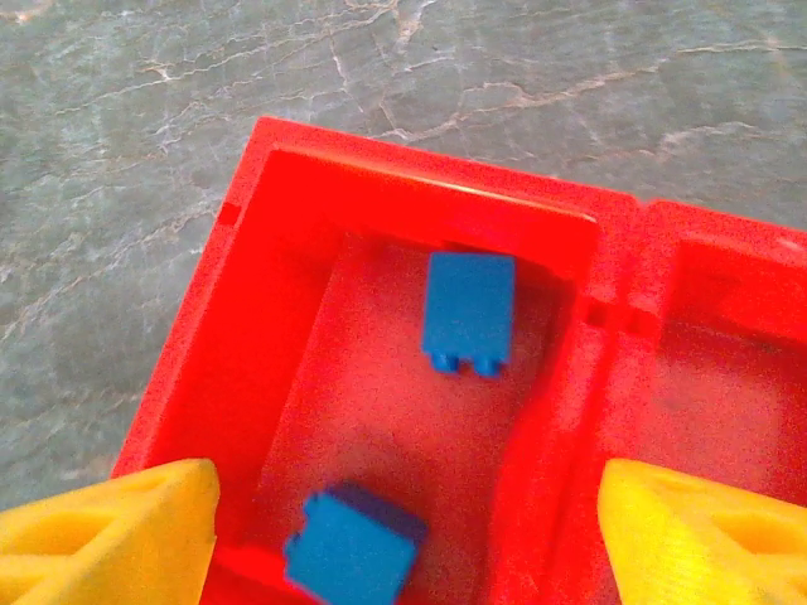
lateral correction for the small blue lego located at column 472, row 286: right
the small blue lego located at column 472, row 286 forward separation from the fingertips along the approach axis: 95 millimetres
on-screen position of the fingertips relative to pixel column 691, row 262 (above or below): below
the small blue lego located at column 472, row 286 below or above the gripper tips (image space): above
